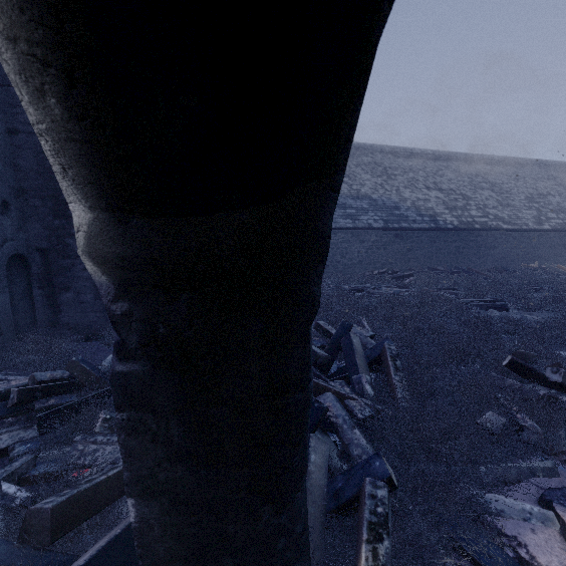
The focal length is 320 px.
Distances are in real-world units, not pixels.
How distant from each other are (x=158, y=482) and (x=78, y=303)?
6.82 meters

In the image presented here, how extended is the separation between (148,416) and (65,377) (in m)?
3.83

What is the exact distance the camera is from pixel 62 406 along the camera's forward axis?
12.0ft

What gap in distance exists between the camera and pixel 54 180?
668 centimetres

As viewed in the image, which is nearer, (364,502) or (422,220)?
(364,502)

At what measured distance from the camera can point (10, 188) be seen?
6.34 m

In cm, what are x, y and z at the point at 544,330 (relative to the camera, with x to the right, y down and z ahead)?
(531, 97, 621)

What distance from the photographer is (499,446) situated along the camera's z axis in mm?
2822

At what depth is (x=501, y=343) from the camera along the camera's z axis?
5.56 meters

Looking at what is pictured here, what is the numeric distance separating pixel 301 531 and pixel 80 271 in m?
7.09

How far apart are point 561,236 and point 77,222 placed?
91.7ft

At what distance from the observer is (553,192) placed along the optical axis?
943 inches

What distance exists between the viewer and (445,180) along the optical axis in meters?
22.4

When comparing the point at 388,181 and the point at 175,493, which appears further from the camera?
the point at 388,181

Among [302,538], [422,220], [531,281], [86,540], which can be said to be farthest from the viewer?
[422,220]

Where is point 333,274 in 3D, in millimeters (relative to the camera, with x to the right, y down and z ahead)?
(2736, -435, 16910)

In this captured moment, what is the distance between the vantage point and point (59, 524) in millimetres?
1900

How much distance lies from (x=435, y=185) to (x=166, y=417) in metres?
24.0

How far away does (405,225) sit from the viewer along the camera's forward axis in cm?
1789

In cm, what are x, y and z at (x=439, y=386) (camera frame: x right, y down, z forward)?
(204, 135, 404)

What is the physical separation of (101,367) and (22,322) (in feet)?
9.80

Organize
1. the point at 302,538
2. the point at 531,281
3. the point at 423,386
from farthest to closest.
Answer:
the point at 531,281 > the point at 423,386 > the point at 302,538

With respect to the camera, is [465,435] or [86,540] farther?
[465,435]
